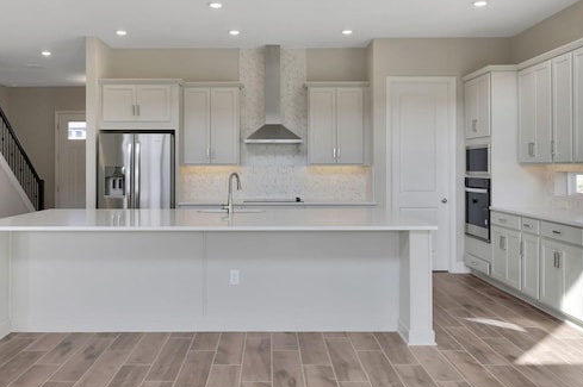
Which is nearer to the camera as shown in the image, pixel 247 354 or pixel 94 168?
pixel 247 354

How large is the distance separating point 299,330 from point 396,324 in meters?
0.74

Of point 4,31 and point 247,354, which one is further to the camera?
point 4,31

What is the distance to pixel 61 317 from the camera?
11.3 feet

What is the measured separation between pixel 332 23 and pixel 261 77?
4.66ft

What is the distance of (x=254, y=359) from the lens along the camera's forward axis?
9.83 ft

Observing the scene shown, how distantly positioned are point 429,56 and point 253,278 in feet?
12.4

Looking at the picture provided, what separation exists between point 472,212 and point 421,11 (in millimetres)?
2366

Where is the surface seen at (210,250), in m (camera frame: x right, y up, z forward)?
(-0.63, -0.44, 3.49)

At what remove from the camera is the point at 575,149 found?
4016 millimetres

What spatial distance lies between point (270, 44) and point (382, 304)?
3.70 meters

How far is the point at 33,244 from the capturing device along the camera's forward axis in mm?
3399

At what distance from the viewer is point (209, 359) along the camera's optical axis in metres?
2.98

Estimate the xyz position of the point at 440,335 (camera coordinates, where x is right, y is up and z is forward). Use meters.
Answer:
(1.12, -1.07, 3.52)

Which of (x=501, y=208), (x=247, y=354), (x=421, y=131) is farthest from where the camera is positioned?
(x=421, y=131)

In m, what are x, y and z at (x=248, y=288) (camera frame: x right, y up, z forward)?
(-0.33, -0.73, 3.51)

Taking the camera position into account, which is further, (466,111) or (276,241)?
(466,111)

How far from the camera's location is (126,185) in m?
5.37

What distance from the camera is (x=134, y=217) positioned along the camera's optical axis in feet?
11.6

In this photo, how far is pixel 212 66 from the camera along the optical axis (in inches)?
236

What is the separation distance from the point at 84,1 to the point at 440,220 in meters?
4.64

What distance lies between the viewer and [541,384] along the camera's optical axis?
275cm

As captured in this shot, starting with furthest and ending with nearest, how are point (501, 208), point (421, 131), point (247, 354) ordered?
point (421, 131), point (501, 208), point (247, 354)
